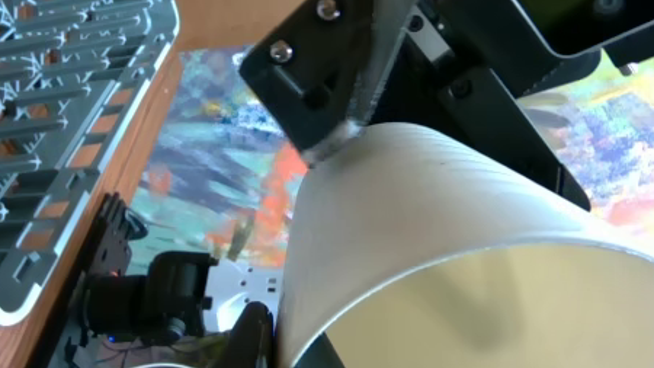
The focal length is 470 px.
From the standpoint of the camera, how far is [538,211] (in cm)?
7.8

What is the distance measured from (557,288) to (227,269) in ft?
1.351

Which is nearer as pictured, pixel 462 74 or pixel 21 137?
pixel 462 74

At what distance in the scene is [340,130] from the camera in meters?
0.113

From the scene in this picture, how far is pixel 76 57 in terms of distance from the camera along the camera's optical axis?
0.511 metres

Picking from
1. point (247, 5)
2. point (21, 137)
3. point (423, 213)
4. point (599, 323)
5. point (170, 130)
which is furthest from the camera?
point (170, 130)

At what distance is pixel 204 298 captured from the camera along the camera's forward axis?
18.19 inches

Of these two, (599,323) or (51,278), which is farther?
(51,278)

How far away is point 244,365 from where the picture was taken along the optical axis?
0.220 feet

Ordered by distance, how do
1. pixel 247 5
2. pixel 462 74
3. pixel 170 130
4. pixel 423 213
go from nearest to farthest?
pixel 423 213
pixel 462 74
pixel 247 5
pixel 170 130

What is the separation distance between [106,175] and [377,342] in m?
0.565

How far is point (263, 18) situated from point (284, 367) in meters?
0.836

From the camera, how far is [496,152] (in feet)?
0.596

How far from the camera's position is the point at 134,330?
0.469 metres

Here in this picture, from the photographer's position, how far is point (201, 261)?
491 mm

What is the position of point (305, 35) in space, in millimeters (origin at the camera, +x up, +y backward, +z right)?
(47, -146, -7)

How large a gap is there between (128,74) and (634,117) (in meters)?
1.010

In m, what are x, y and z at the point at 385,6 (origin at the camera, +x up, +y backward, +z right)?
(0.050, -0.132, 0.016)

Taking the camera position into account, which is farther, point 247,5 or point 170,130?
point 170,130

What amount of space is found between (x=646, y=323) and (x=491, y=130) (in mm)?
89

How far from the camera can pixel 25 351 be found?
43.5 centimetres

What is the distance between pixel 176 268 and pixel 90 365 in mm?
150

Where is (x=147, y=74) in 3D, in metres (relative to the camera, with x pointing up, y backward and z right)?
(0.132, -0.546, -0.217)
